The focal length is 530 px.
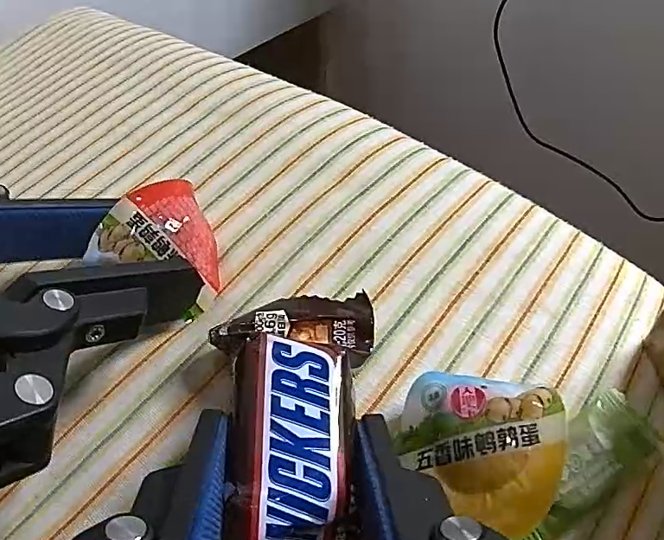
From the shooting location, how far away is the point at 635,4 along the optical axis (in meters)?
0.330

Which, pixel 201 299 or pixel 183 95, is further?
pixel 183 95

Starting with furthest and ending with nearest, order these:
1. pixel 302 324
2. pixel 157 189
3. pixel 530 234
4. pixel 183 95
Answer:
pixel 183 95 > pixel 530 234 > pixel 157 189 > pixel 302 324

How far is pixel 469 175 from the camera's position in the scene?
0.184 meters

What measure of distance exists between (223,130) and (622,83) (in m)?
0.357

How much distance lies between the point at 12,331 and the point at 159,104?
0.144m

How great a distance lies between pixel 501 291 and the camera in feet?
0.495

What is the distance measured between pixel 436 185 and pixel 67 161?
13.7 cm

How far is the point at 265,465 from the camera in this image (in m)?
0.094

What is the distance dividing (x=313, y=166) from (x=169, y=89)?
0.265 ft

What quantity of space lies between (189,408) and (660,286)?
5.96 inches

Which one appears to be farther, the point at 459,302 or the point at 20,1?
the point at 20,1

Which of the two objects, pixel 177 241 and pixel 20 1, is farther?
pixel 20 1

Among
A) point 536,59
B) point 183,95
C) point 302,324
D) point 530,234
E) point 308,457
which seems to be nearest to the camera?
point 308,457

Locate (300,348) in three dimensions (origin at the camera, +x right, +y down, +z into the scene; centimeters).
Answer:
(-0.6, 1.6, 11.0)

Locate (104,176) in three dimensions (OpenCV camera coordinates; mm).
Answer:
(-82, -35, 178)

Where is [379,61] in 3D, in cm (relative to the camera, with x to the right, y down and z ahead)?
(5.4, -22.6, 54.8)

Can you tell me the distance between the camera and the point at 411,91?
1.786ft

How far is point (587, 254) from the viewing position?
0.161m

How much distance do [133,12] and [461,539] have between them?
406 mm

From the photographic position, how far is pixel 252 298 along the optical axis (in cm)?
14.7

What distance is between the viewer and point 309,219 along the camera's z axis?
165mm

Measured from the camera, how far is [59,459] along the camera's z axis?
0.115 meters
